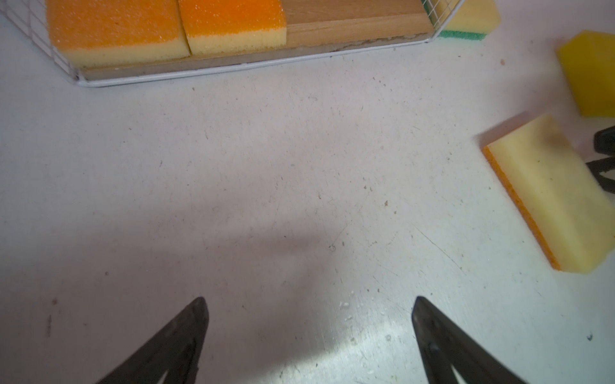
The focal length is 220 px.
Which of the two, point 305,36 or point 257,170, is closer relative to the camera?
point 257,170

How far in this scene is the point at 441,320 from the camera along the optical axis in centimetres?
7.7

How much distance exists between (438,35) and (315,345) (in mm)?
278

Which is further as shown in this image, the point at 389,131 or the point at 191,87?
the point at 389,131

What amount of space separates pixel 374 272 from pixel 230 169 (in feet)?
0.408

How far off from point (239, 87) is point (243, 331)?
0.162m

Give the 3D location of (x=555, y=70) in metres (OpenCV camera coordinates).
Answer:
(0.289, -0.130, 0.251)

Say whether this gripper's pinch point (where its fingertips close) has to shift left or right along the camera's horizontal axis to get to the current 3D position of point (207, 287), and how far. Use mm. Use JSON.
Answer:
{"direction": "left", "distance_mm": 63}

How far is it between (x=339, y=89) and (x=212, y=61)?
4.05 inches

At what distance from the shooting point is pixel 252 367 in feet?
0.420

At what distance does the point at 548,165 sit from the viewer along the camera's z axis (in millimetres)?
185

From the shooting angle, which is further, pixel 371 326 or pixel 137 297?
pixel 371 326

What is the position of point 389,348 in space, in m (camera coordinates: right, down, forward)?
(0.054, 0.101, 0.145)

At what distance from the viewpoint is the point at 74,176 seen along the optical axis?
0.135 meters

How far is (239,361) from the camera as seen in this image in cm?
12.8

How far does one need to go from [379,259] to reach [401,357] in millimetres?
60

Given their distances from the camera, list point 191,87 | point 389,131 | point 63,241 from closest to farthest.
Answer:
point 63,241
point 191,87
point 389,131

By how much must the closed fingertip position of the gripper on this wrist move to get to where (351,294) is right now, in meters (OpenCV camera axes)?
(0.030, 0.018, 0.054)

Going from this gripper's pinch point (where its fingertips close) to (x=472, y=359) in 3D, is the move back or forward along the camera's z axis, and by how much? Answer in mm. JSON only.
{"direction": "back", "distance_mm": 32}

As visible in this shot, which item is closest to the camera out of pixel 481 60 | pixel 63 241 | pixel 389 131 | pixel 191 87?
pixel 63 241

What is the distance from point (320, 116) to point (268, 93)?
45 mm

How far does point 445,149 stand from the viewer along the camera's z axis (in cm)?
19.3

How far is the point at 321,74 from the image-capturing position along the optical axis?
0.187 m

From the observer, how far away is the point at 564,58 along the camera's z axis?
0.252 meters

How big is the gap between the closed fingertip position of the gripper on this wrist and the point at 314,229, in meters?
0.065

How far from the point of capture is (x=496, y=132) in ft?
0.692

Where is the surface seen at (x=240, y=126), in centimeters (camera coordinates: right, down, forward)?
(-5.2, -4.4, 16.2)
